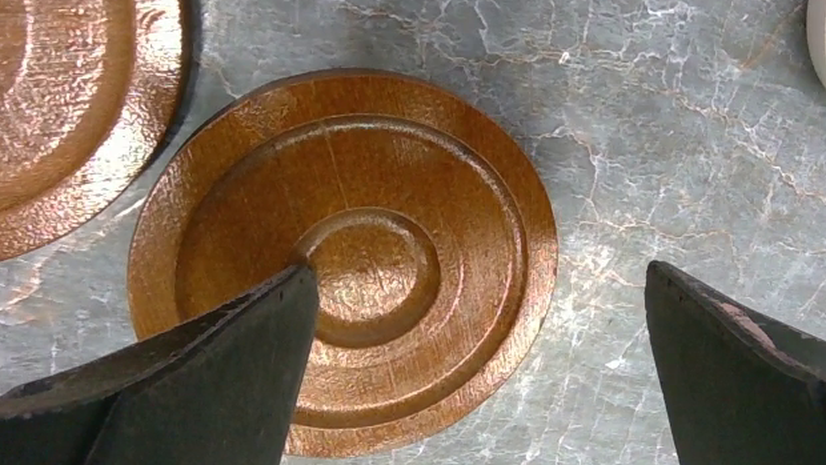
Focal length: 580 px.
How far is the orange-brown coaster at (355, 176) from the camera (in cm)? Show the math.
True size ≈ 10.6 cm
Edges: (194, 136), (507, 376)
Size in the image = √((507 - 194)² + (376 - 136)²) = 394 px
Depth = focal length × true size / size in the image = 580 × 10.6 / 394 = 15.6 cm
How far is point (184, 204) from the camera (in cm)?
13.4
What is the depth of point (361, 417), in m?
0.16
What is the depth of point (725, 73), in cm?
17.3
